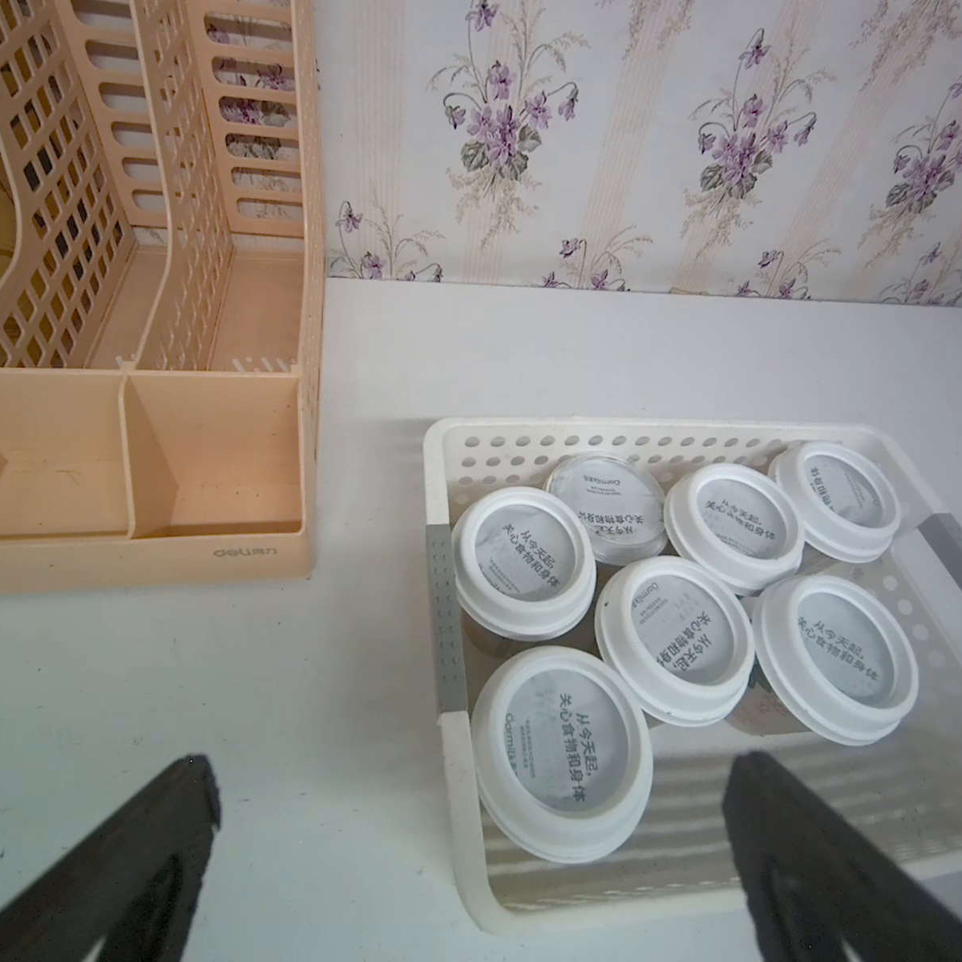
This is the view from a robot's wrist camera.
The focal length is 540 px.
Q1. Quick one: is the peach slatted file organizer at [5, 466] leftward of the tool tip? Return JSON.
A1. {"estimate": true}

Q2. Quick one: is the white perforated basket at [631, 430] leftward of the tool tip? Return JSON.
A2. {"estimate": false}

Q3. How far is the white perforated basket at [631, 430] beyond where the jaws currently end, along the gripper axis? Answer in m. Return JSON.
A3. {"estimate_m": 0.229}

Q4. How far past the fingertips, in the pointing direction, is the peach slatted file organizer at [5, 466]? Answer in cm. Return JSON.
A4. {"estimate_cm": 19.7}

